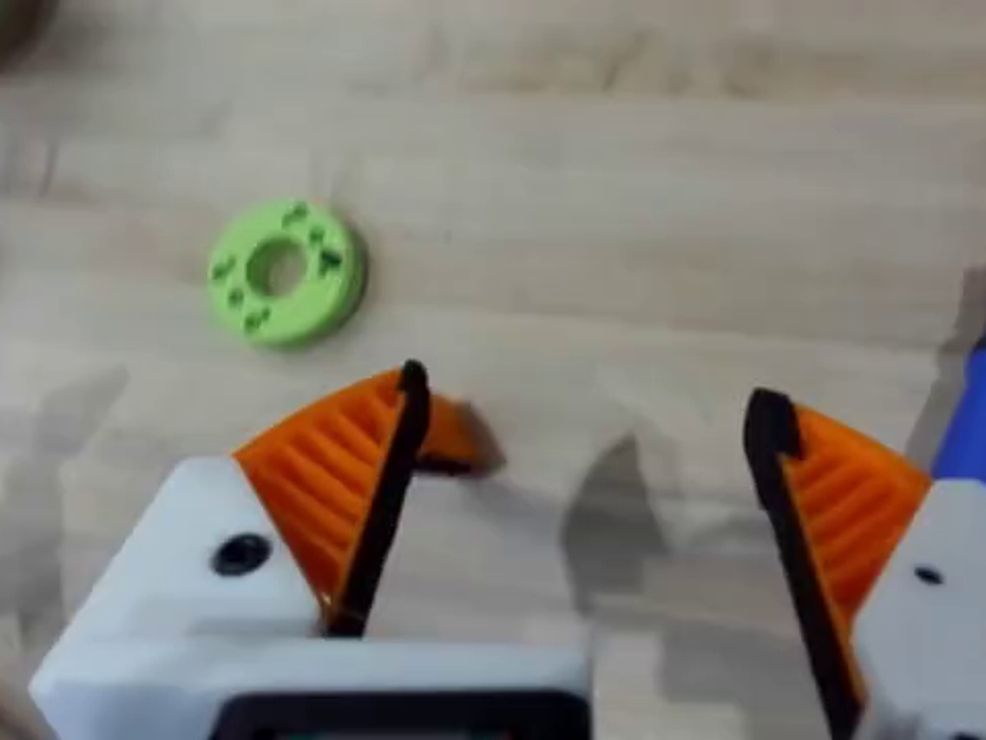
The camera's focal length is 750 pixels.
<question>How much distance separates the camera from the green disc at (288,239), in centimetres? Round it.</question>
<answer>43 centimetres from the camera.</answer>
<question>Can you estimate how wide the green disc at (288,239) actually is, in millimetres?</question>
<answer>Around 83 millimetres across.</answer>
